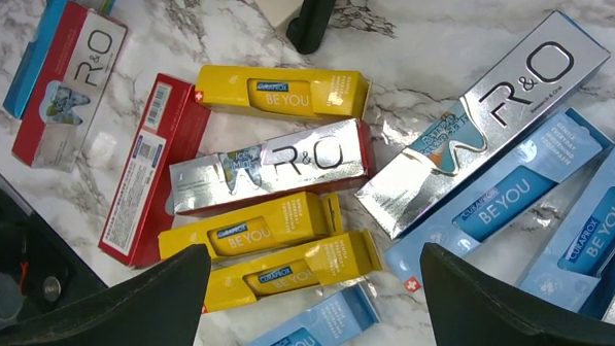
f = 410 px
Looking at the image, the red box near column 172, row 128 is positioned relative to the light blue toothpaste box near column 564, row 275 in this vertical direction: up.
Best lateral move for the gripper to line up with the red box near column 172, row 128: left.
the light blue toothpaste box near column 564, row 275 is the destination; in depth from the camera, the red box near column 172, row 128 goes closer
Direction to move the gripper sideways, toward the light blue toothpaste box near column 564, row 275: right.
